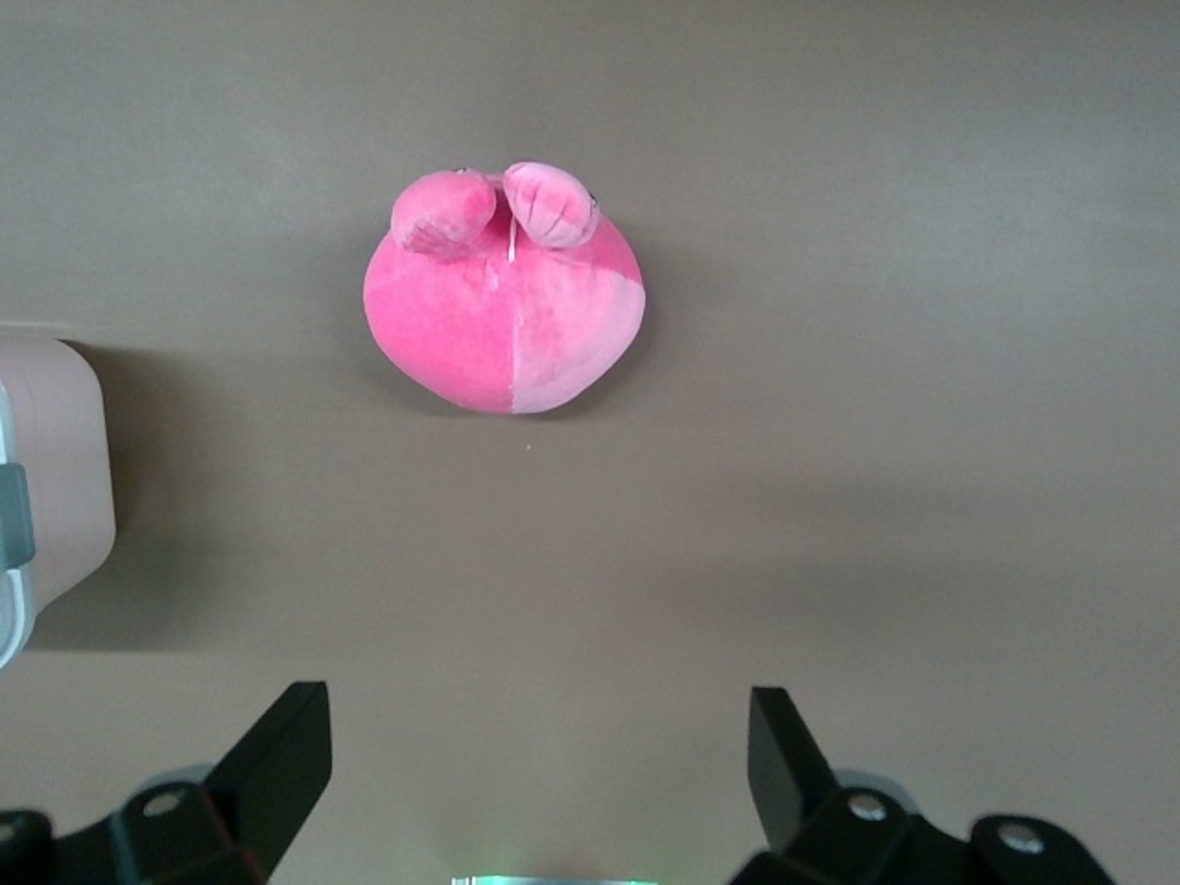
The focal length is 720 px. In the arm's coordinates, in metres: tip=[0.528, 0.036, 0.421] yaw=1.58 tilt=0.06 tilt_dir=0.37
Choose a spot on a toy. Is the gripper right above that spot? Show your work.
Toy: pixel (507, 297)
Spot straight below the gripper: (564, 429)
Error right in the image ≈ -0.029 m
Error up in the image ≈ 0.100 m
Image right, in the arm's axes = (cos(yaw), sin(yaw)) = (cos(1.58), sin(1.58)) = (-0.009, 1.000)
Image up, in the arm's axes = (-sin(yaw), cos(yaw)) = (-1.000, -0.009)
Move = error right * image right + error up * image up = -0.029 * (-0.009, 1.000) + 0.100 * (-1.000, -0.009) = (-0.100, -0.030) m
New position = tip + move = (0.528, 0.036) + (-0.100, -0.030) = (0.428, 0.006) m
Distance to move = sqrt((-0.100)^2 + (-0.030)^2) = 0.104 m
Lined up (within 0.02 m)? 0.104 >= 0.02, so no
